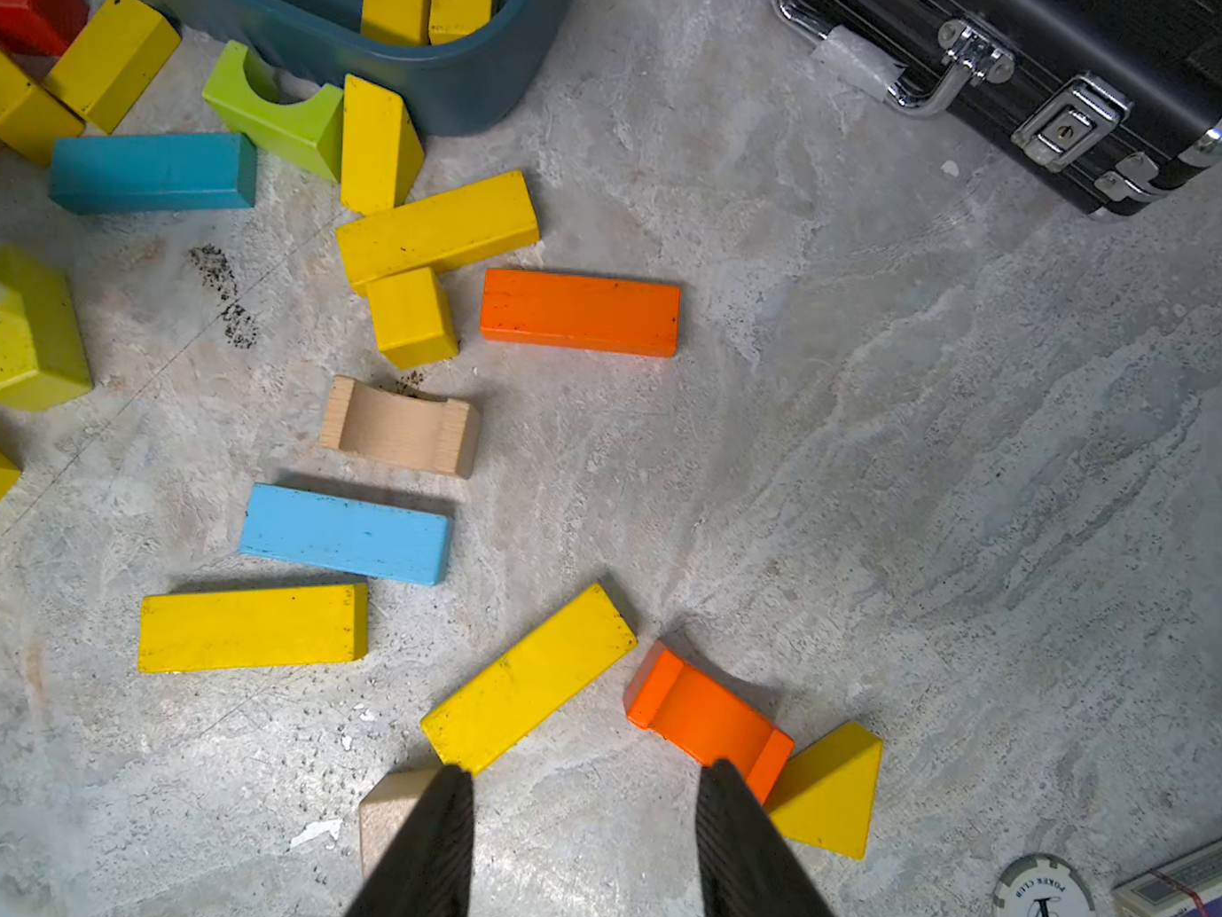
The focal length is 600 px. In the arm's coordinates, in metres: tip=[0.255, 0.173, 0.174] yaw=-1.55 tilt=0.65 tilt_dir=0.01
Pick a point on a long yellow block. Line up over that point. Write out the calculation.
Long yellow block: at (531, 678)
Going straight down, the gripper lands at: (564, 658)
Offset right in the picture: about -0.013 m
Offset up in the picture: about -0.008 m
Picture right, in the arm's axes = (cos(yaw), sin(yaw)) = (cos(-1.55), sin(-1.55)) = (0.021, -1.000)
Picture up, in the arm's axes = (-sin(yaw), cos(yaw)) = (1.000, 0.021)
Move = offset right * picture right + offset up * picture up = -0.013 * (0.021, -1.000) + (-0.008) * (1.000, 0.021) = (-0.008, 0.013) m
Target = tip + move = (0.255, 0.173) + (-0.008, 0.013) = (0.247, 0.186) m
Distance to move = sqrt((-0.008)^2 + 0.013^2) = 0.015 m
Lined up already (within 0.02 m)? 0.015 < 0.02, so yes
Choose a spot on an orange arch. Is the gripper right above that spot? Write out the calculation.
Orange arch: at (708, 723)
Going straight down, the gripper lands at: (564, 658)
Offset right in the picture: about 0.060 m
Offset up in the picture: about -0.022 m
Picture right, in the arm's axes = (cos(yaw), sin(yaw)) = (cos(-1.55), sin(-1.55)) = (0.021, -1.000)
Picture up, in the arm's axes = (-sin(yaw), cos(yaw)) = (1.000, 0.021)
Move = offset right * picture right + offset up * picture up = 0.060 * (0.021, -1.000) + (-0.022) * (1.000, 0.021) = (-0.021, -0.060) m
Target = tip + move = (0.255, 0.173) + (-0.021, -0.060) = (0.234, 0.113) m
Distance to move = sqrt((-0.021)^2 + (-0.060)^2) = 0.064 m
Lined up (within 0.02 m)? 0.064 >= 0.02, so no
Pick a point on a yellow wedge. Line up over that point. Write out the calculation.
Yellow wedge: at (828, 789)
Going straight down, the gripper lands at: (564, 658)
Offset right in the picture: about 0.102 m
Offset up in the picture: about -0.042 m
Picture right, in the arm's axes = (cos(yaw), sin(yaw)) = (cos(-1.55), sin(-1.55)) = (0.021, -1.000)
Picture up, in the arm's axes = (-sin(yaw), cos(yaw)) = (1.000, 0.021)
Move = offset right * picture right + offset up * picture up = 0.102 * (0.021, -1.000) + (-0.042) * (1.000, 0.021) = (-0.040, -0.103) m
Target = tip + move = (0.255, 0.173) + (-0.040, -0.103) = (0.215, 0.070) m
Distance to move = sqrt((-0.040)^2 + (-0.103)^2) = 0.110 m
Lined up already (within 0.02 m)? 0.110 >= 0.02, so no
